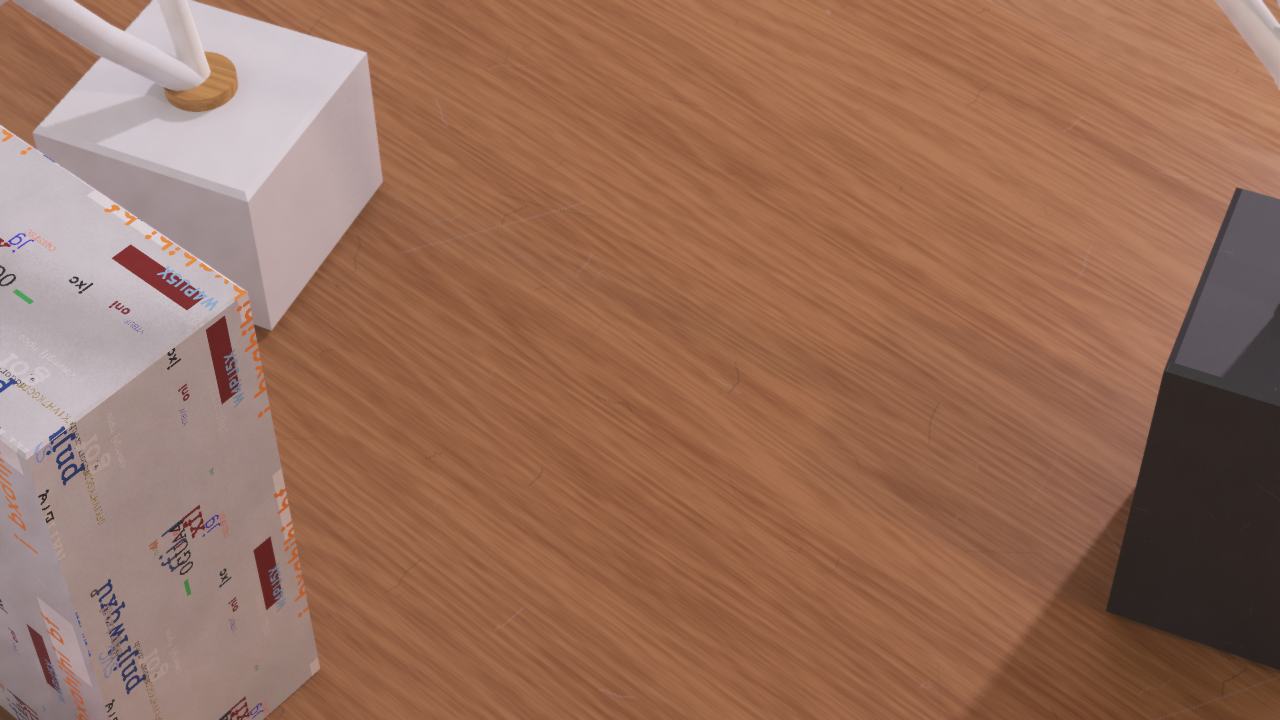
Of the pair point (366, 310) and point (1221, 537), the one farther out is point (366, 310).
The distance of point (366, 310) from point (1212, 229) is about 29 cm.
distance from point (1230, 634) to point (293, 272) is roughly 32 cm
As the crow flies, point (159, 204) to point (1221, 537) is 35 cm.
